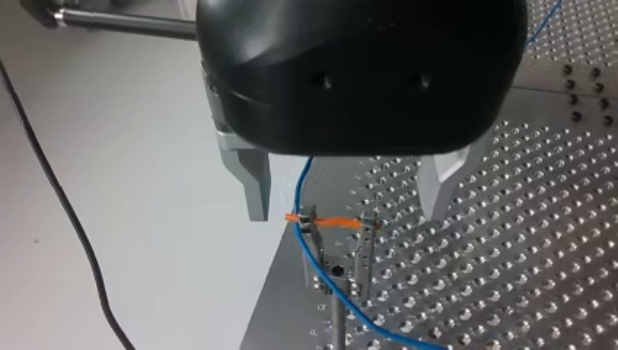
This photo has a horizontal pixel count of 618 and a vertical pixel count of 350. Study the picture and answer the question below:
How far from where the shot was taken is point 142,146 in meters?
1.504

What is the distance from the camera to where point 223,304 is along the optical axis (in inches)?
43.07

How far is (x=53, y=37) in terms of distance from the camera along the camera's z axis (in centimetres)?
204.8

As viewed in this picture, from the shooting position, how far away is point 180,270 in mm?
1155

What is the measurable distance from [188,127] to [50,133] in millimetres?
497

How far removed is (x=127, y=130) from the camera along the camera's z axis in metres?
1.571

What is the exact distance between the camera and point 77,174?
142.5 cm

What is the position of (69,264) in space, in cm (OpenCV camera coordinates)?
(-65.3, 20.3, 118.7)

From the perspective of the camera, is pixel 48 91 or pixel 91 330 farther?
pixel 48 91

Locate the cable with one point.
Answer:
(299, 190)

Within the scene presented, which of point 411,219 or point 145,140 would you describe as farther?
point 145,140

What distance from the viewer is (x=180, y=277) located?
1.140 metres

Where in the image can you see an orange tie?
[328, 220]

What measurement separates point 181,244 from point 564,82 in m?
0.994

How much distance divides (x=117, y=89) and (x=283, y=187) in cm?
155.4

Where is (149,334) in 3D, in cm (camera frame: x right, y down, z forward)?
(-38.6, 34.2, 104.3)

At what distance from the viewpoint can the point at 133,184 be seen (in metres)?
1.375

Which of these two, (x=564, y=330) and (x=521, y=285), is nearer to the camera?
(x=564, y=330)

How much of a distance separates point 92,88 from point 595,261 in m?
1.839
